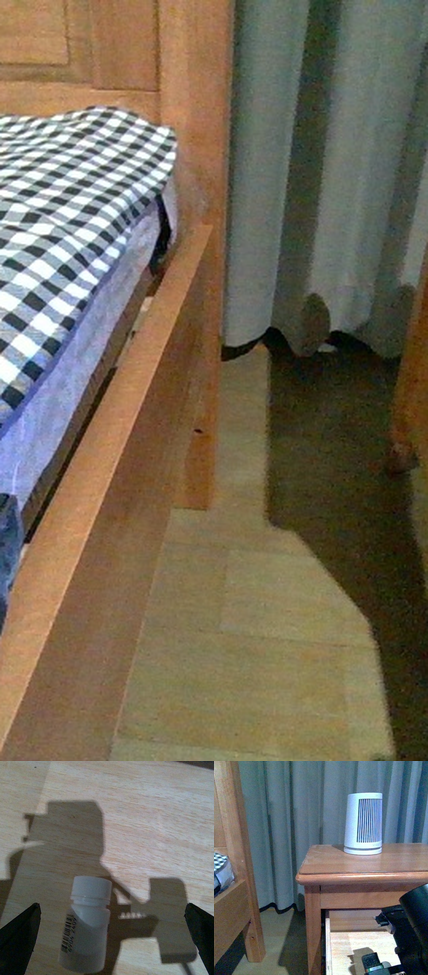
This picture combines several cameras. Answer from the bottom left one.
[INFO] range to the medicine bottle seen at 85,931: 0.09 metres
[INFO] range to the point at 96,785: 0.15 metres
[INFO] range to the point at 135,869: 0.14 metres
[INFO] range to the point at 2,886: 0.13 metres
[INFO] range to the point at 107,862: 0.14 metres
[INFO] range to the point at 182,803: 0.15 metres
